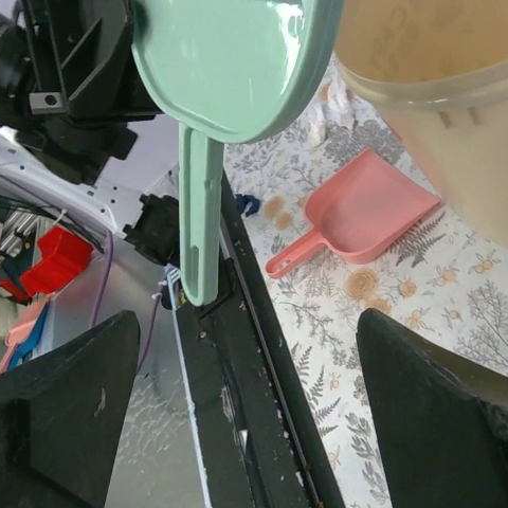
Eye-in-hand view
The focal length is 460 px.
Prompt: Compared with the jaws, is the black strip at (320, 476) on the left or the right?
A: right B: left
Response: A

Prompt: Tell me how much farther the gripper must advance to line up with the black strip at (320, 476).
A: 8.3 centimeters B: 15.4 centimeters C: 4.4 centimeters
Response: C

